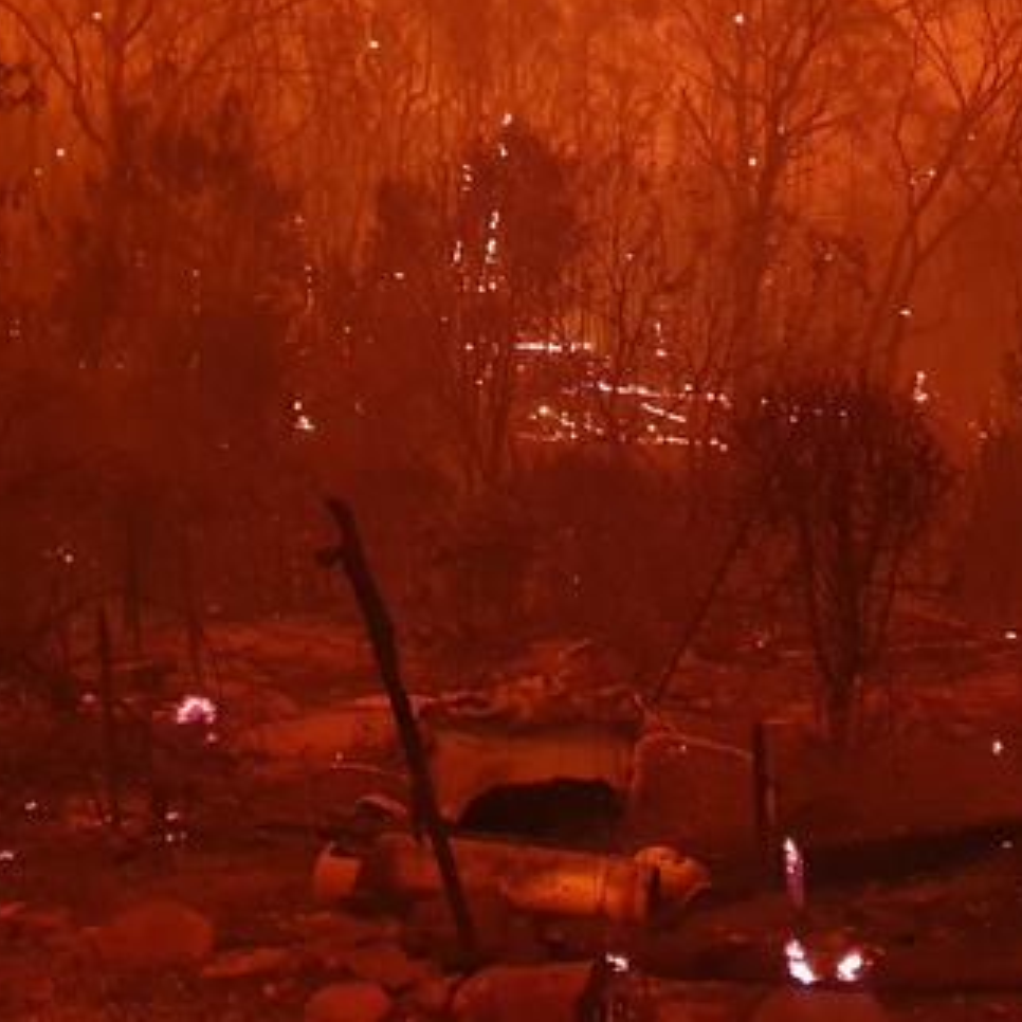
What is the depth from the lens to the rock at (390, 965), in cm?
750.0
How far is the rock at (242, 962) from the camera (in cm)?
773.0
